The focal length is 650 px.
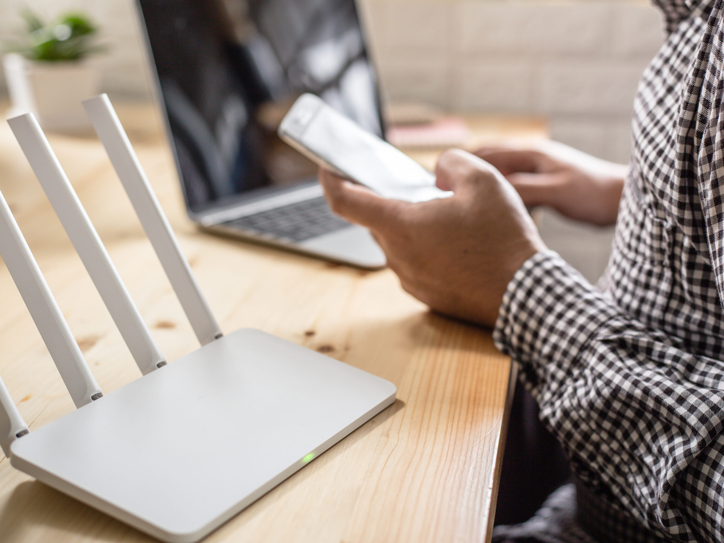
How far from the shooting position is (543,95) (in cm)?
132

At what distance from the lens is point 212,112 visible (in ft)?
2.39

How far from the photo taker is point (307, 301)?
552mm

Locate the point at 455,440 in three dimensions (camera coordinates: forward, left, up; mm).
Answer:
(367, -53, -96)

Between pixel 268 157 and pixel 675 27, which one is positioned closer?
pixel 675 27

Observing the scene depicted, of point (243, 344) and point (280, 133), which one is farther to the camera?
point (280, 133)

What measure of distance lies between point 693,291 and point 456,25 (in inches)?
39.9

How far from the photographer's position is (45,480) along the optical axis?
32 centimetres

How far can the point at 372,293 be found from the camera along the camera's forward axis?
22.7 inches

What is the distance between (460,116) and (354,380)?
1016mm

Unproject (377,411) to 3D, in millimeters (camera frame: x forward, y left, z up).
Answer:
(387, -9, -84)

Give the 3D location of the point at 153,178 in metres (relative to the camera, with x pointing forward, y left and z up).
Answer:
(0.88, 0.28, 0.13)

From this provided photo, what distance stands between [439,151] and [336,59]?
233 millimetres

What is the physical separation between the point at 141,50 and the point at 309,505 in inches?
50.6

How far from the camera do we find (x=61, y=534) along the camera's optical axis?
0.30 meters

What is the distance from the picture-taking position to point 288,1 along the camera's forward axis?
32.4 inches

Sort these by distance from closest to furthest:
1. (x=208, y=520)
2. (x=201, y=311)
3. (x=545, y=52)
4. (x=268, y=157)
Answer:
1. (x=208, y=520)
2. (x=201, y=311)
3. (x=268, y=157)
4. (x=545, y=52)

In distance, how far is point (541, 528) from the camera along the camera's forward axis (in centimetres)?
53

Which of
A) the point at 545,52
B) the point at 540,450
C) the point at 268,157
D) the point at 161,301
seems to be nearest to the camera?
the point at 161,301

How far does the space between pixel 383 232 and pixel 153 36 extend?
1.14ft

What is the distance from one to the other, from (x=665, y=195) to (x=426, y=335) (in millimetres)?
195

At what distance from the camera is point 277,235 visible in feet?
2.23

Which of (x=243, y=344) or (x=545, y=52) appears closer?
(x=243, y=344)
